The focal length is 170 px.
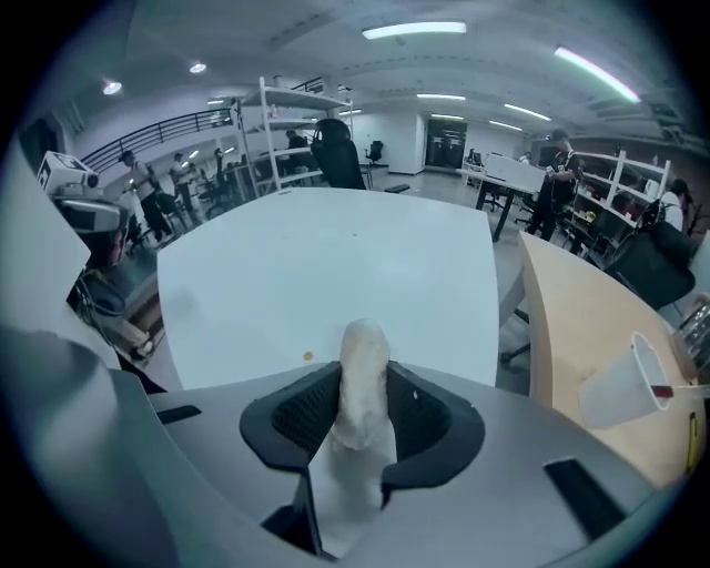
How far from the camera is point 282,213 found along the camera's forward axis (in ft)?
1.282

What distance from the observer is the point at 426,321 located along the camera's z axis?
0.460 feet

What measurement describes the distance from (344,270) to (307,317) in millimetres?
75

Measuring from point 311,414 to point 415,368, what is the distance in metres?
0.075

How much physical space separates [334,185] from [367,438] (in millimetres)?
1313

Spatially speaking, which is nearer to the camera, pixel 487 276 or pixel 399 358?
pixel 399 358

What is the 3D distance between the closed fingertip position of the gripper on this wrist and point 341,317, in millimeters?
49

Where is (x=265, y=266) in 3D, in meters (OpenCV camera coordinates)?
(-0.137, -0.022, 0.218)

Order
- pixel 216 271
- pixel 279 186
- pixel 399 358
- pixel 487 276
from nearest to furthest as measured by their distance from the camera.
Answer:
pixel 399 358 < pixel 487 276 < pixel 216 271 < pixel 279 186

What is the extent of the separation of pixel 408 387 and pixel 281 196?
68.4 centimetres

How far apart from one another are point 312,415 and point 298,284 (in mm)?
142

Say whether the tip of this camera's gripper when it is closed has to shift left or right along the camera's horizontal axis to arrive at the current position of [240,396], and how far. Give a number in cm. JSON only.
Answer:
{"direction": "left", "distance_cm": 9.2}

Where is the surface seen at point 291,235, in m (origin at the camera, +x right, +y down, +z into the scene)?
(-0.130, -0.085, 0.285)

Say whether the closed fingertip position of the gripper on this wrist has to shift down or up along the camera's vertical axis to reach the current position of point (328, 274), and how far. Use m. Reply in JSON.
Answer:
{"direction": "up", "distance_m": 0.062}

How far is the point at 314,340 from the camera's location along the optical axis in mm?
134

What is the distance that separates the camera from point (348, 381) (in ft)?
0.312

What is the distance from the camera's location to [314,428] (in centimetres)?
7.1

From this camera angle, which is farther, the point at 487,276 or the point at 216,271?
the point at 216,271

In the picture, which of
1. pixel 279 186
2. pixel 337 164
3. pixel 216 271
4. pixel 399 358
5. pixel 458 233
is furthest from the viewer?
pixel 279 186

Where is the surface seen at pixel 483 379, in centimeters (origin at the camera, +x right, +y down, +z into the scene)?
(8.5, 6.9, 9.3)

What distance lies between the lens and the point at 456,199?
320.6cm

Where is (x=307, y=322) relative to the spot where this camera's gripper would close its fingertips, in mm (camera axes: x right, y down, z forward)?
(-43, -16, 41)

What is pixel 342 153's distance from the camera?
835mm

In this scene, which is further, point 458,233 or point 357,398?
point 458,233

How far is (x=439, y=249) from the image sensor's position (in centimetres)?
22.7

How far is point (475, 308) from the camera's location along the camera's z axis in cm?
14.4

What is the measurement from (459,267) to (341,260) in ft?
0.499
